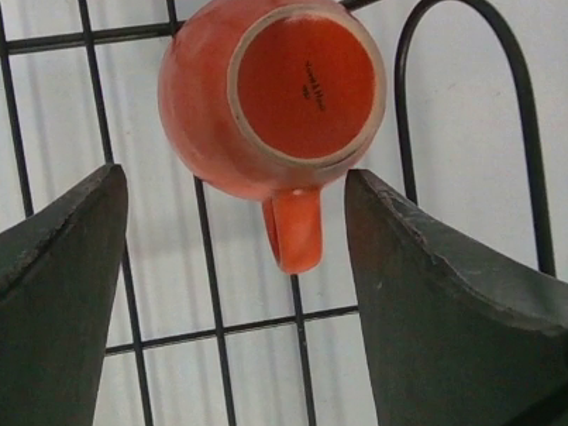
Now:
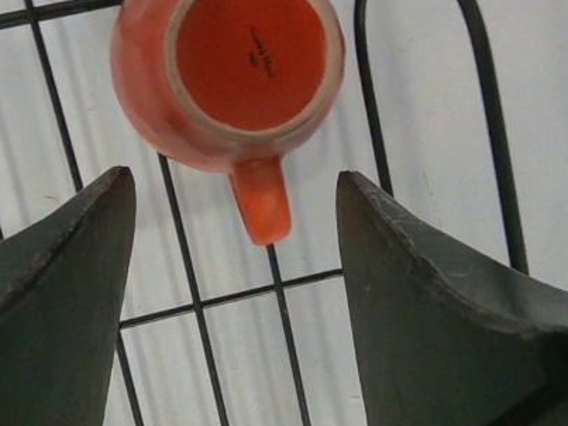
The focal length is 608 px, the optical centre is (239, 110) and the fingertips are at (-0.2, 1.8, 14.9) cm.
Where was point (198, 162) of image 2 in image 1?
[238, 187]
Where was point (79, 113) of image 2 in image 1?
[118, 135]
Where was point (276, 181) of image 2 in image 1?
[314, 211]
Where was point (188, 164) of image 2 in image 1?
[224, 189]
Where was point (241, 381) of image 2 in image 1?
[254, 412]
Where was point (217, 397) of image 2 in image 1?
out of view
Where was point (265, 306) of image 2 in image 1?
[285, 338]
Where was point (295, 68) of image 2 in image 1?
[344, 103]
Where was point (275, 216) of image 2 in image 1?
[307, 246]
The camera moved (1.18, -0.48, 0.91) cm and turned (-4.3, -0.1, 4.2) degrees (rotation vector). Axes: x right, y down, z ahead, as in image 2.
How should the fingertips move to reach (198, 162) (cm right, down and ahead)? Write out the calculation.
In image 1: (238, 187)
Lens distortion: small
Corrected for the turn = (238, 187) rotated by (4.3, 0.1, -4.2) degrees = (243, 141)
Parallax in x = 243 - 198 = 45 px
Pixels from centre = 243 - 239 = 4 px
Depth = (focal length * move right - pixels from centre * move ahead) / parallax = (608 * 1.18 - 4 * 0.91) / 45 = (717.44 - 3.64) / 45 = 713.8 / 45 = 15.9 cm
Right of the camera = (x - centre x) * depth / focal length = (198 - 239) * 15.9 / 608 = -1.1 cm
Down from the camera = (y - centre y) * depth / focal length = (162 - 110) * 15.9 / 608 = 1.4 cm
Offset = (right, down, depth) - fingertips = (-1.1, 1.4, 15.9) - (-0.2, 1.8, 14.9) = (-0.9, -0.4, 1.0) cm
Would closing now pinch that exact spot? maybe
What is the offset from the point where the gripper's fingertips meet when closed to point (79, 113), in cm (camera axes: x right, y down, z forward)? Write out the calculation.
In image 1: (118, 135)
Lens distortion: small
Corrected for the turn = (118, 135) rotated by (4.3, 0.1, -4.2) degrees = (120, 98)
Parallax in x = 120 - 79 = 41 px
Pixels from centre = 120 - 239 = -119 px
Depth = (focal length * move right - pixels from centre * move ahead) / parallax = (608 * 1.18 - (-119) * 0.91) / 41 = (717.44 - (-108.29)) / 41 = 825.73 / 41 = 20.1 cm
Right of the camera = (x - centre x) * depth / focal length = (79 - 239) * 20.1 / 608 = -5.3 cm
Down from the camera = (y - centre y) * depth / focal length = (113 - 110) * 20.1 / 608 = 0.1 cm
Offset = (right, down, depth) - fingertips = (-5.3, 0.1, 20.1) - (-0.2, 1.8, 14.9) = (-5.1, -1.7, 5.2) cm
Would closing now pinch that exact spot? no
